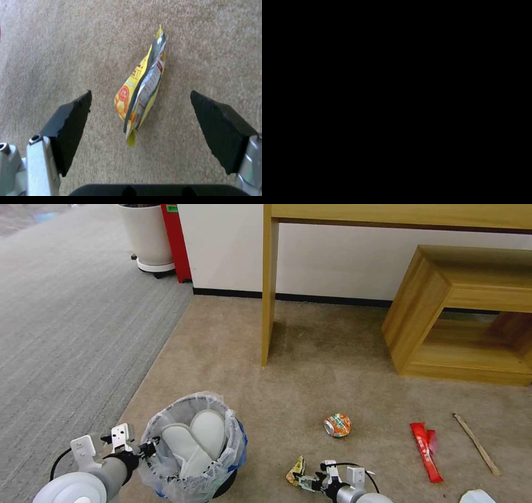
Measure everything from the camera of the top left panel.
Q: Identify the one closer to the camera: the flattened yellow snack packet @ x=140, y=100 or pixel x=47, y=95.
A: flattened yellow snack packet @ x=140, y=100
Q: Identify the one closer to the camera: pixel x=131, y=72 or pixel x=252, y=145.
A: pixel x=252, y=145
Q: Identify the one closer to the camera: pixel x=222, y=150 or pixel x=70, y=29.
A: pixel x=222, y=150
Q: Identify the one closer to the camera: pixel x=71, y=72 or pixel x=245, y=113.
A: pixel x=245, y=113
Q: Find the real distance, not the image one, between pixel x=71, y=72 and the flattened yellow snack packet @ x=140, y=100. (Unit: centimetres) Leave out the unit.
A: 17.9
